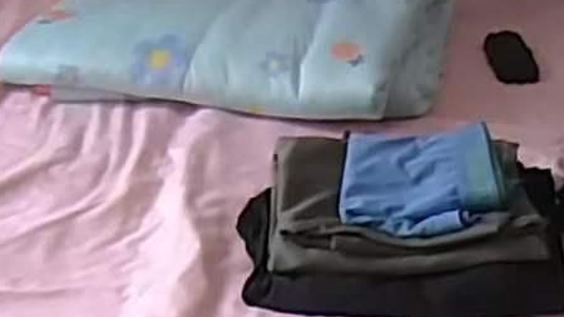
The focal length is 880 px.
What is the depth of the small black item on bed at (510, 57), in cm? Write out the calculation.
Edges: (487, 35), (539, 80)
True size ≈ 8.9 cm
Size in the image = √((539 - 487)² + (80 - 35)²) = 69 px
Distance = focal length · true size / size in the image = 880 · 8.9 / 69 = 113.5 cm
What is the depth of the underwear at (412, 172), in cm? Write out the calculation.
Edges: (339, 192), (504, 177)
True size ≈ 15.1 cm
Size in the image = √((504 - 339)² + (192 - 177)²) = 166 px
Distance = focal length · true size / size in the image = 880 · 15.1 / 166 = 80.0 cm
